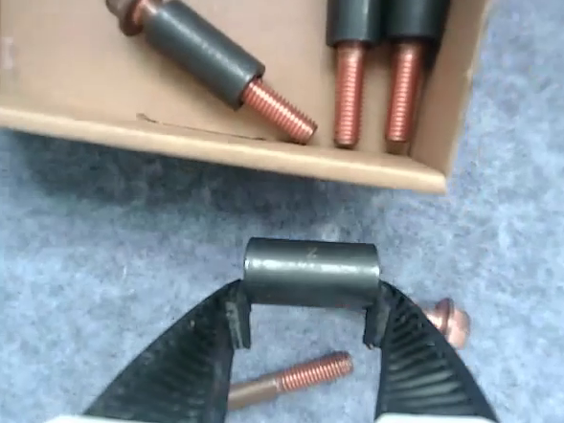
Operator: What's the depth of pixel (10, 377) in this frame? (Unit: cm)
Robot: 18.4 cm
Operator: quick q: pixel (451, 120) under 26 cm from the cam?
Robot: yes
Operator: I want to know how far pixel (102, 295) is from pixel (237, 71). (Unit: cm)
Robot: 10.2 cm
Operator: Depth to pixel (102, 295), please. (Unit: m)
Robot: 0.172 m
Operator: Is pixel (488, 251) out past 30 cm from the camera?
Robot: no
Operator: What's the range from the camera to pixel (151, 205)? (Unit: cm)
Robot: 16.3 cm
